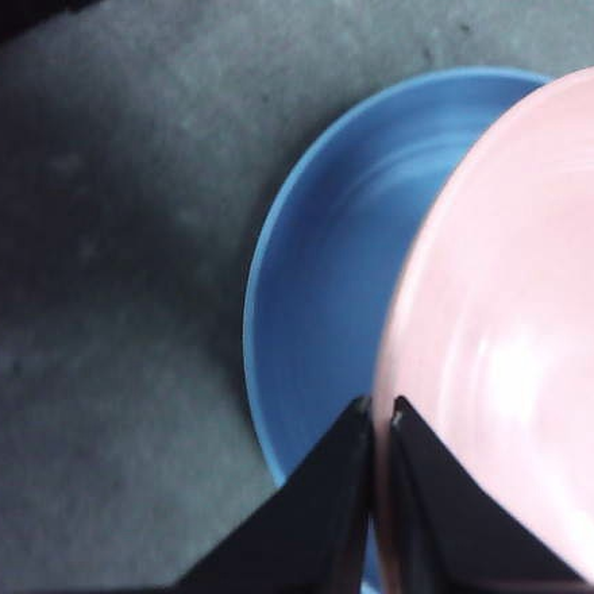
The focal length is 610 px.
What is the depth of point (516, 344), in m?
0.141
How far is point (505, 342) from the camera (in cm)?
14.0
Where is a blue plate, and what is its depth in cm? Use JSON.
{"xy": [353, 201], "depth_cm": 22.9}
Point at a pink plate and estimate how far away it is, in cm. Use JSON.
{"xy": [593, 330], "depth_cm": 14.9}
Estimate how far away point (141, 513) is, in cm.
19.8
